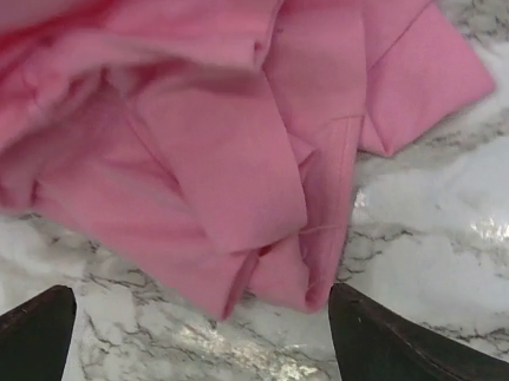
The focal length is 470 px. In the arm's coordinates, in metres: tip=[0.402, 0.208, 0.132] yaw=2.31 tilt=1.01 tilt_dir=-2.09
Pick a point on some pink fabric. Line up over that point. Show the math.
Pink fabric: at (180, 104)
Spot straight below the gripper: (283, 283)
Error right in the picture ≈ -0.039 m
Error up in the picture ≈ 0.087 m
Picture right, in the arm's axes = (cos(yaw), sin(yaw)) = (cos(2.31), sin(2.31)) = (-0.674, 0.739)
Picture up, in the arm's axes = (-sin(yaw), cos(yaw)) = (-0.739, -0.674)
Move = error right × picture right + error up × picture up = -0.039 × (-0.674, 0.739) + 0.087 × (-0.739, -0.674) = (-0.038, -0.087) m
New position = tip + move = (0.402, 0.208) + (-0.038, -0.087) = (0.364, 0.121) m
Distance to move = √((-0.038)² + (-0.087)²) = 0.095 m
Lined up before the move (within 0.02 m)? 0.095 ≥ 0.02, so no
